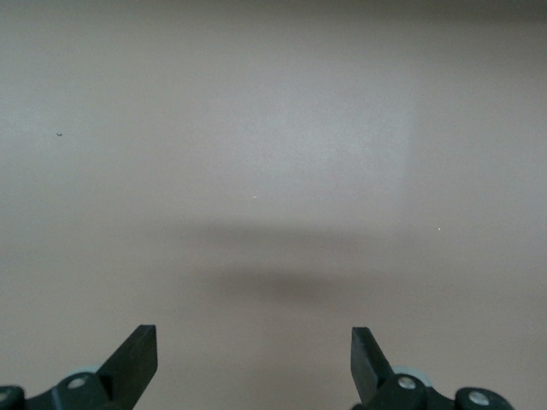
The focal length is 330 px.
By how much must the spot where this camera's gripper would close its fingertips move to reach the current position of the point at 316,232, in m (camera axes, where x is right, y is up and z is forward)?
(0.070, 0.027, 0.324)

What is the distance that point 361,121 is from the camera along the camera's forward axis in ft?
1.535

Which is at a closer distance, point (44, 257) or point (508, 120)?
point (508, 120)

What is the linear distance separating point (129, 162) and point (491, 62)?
0.532m

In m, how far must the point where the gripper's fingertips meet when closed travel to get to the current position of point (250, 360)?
0.392

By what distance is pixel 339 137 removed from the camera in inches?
18.57

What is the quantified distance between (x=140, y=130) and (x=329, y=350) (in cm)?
43.7

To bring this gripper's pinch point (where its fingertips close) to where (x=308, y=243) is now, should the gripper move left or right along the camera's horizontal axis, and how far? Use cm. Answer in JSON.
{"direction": "right", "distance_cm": 5.9}

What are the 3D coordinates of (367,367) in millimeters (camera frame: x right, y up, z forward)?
(34, -59, 121)

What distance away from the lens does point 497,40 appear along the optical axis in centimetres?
44.6

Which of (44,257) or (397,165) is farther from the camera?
(44,257)

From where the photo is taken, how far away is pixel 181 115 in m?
0.481

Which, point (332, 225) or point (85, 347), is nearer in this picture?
point (332, 225)

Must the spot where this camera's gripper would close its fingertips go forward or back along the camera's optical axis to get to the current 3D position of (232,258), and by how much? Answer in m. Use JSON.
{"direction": "forward", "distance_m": 0.335}

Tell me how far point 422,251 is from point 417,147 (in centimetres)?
15.1

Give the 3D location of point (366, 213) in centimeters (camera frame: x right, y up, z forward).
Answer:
(13.1, -0.8, 48.1)

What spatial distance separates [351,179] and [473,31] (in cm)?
25.8

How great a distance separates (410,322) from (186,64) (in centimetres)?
50.2

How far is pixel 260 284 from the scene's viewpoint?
0.501 meters

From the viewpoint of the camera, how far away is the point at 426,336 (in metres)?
0.495

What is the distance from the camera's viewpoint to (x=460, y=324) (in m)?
0.490

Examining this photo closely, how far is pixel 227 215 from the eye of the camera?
493 mm

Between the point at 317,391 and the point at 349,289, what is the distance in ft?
0.562

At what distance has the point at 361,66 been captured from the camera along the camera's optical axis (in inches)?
18.09

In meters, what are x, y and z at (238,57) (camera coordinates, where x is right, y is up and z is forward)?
(-0.053, 0.214, 0.468)
